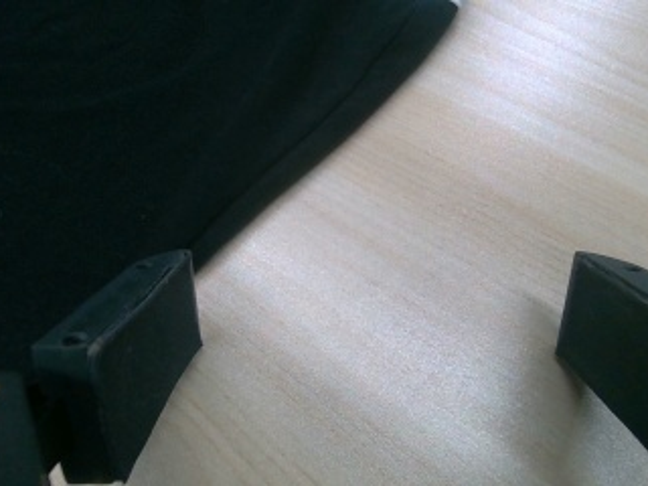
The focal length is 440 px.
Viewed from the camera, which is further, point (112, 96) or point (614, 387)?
point (112, 96)

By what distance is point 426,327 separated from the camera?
4.25 inches

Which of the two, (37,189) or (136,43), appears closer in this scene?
(37,189)

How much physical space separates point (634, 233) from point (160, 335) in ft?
0.406

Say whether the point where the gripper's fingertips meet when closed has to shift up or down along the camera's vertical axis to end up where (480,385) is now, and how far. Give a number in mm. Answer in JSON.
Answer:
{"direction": "down", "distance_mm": 25}

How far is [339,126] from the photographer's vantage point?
137 mm

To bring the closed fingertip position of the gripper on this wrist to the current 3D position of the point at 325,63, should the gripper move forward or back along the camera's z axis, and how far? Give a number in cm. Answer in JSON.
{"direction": "forward", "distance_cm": 3.7}

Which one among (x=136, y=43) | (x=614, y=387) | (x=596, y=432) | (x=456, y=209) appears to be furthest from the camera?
(x=136, y=43)

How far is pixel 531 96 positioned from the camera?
5.63 inches

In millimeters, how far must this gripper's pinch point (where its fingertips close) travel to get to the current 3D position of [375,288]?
3

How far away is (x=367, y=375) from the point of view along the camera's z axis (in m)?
0.103

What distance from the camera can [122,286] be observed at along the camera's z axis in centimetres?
7.6

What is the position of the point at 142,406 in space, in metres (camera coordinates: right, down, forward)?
(-0.029, 0.026, 0.072)

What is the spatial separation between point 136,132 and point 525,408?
0.412 ft

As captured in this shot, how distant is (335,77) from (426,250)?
6.8 centimetres

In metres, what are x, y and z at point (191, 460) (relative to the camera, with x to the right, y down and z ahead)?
(-0.029, 0.047, 0.096)

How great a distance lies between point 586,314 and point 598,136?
0.080m

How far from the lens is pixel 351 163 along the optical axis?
131 mm

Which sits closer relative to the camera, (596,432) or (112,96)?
(596,432)

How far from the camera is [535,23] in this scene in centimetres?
16.0

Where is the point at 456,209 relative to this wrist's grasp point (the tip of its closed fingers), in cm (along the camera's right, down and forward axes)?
(2.5, -1.8, 1.1)

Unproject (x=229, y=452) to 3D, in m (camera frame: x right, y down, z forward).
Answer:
(-0.020, 0.046, 0.096)

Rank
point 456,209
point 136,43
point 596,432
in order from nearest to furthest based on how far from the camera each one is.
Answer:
point 596,432
point 456,209
point 136,43

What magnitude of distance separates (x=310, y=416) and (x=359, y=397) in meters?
0.012

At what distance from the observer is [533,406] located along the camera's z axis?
9.9 cm

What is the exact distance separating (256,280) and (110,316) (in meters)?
0.050

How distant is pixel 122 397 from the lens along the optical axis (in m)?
0.066
